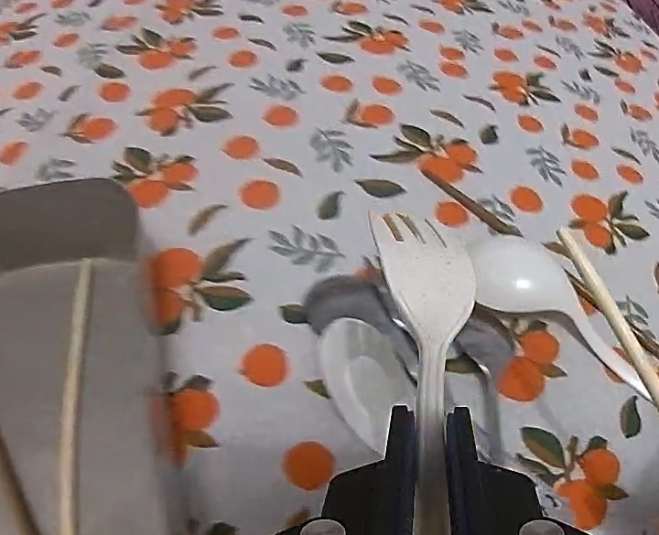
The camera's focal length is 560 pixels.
Input: Could you work out the distance between the speckled off-white plastic fork @ column 426, row 285 and the orange-print tablecloth @ column 248, row 55?
Output: 11.4 inches
Input: What's the distance to pixel column 286, row 36 from the camera position?
Output: Pixel column 286, row 36 sits about 16.2 inches away.
Input: what depth is the orange-print tablecloth @ column 248, row 55 at
Output: Maybe 15.4 inches.
Input: I need to know: is pixel column 109, row 410 nearer the camera than the speckled off-white plastic fork @ column 426, row 285 is? Reply YES or NO.
Output: NO.
